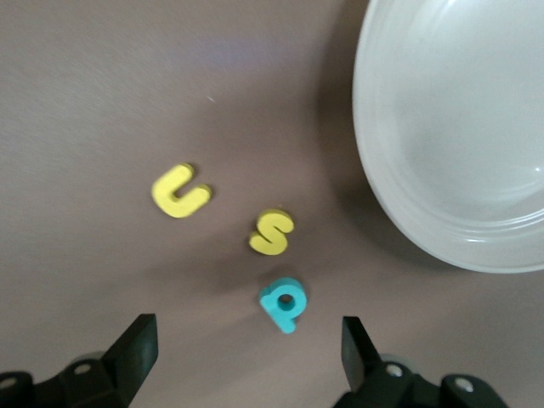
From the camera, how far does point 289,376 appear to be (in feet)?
0.71

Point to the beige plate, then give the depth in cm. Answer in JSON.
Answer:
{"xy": [399, 170], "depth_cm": 17.3}

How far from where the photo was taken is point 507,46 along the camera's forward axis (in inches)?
6.48

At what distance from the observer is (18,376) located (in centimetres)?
10.1

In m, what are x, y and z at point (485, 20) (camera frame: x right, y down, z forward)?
(0.104, -0.090, 0.160)

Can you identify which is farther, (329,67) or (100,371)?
(329,67)

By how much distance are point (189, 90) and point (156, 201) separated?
0.06m

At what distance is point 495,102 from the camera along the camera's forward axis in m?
0.17

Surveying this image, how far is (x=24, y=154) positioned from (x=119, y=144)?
4.6cm

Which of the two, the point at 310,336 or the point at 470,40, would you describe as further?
the point at 310,336

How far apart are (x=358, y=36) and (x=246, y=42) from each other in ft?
0.18

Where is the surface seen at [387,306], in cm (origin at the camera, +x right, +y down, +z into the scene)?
(7.1, 6.4, 20.7)

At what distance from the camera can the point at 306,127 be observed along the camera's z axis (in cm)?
16.9

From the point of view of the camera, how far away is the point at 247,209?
0.588ft

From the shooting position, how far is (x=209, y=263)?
187 millimetres

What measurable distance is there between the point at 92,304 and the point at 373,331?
17.2 cm

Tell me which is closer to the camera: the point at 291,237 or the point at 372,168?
the point at 372,168

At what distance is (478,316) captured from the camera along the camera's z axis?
21.7cm
